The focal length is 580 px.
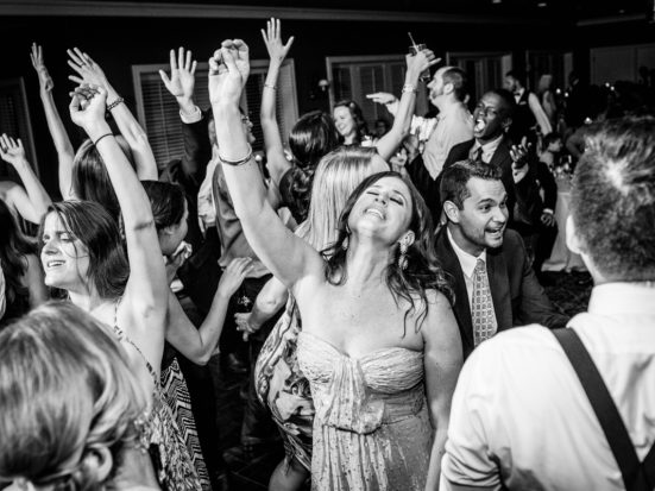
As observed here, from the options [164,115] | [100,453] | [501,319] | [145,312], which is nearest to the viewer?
[100,453]

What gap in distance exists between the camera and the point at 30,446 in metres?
0.81

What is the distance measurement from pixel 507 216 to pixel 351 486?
3.81 feet

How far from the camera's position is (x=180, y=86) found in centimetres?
250

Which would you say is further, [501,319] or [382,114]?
[382,114]

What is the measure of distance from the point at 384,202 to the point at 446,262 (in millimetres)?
598

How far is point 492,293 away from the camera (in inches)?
85.9

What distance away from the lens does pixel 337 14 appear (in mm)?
8799

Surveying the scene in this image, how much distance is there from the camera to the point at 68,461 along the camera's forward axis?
0.83m

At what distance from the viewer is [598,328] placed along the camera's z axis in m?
0.95

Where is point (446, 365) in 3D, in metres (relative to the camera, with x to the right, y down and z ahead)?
(0.33, 0.34, 1.64)

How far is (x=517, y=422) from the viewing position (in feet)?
3.12

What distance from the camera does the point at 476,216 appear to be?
2.21 m

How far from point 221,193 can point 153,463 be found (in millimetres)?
1893

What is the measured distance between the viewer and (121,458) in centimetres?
93

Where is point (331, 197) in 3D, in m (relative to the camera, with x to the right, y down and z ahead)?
(0.01, -0.16, 2.00)

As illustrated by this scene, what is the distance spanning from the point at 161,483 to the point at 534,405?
833 mm

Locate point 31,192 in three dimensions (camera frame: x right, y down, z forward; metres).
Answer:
(-1.45, -0.26, 2.85)

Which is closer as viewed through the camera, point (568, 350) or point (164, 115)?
point (568, 350)

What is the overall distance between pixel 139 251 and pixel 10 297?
103 centimetres

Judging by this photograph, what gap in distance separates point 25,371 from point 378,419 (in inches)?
40.4

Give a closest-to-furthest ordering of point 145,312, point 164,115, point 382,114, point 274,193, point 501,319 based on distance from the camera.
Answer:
1. point 145,312
2. point 501,319
3. point 274,193
4. point 164,115
5. point 382,114

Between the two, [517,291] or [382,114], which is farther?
[382,114]
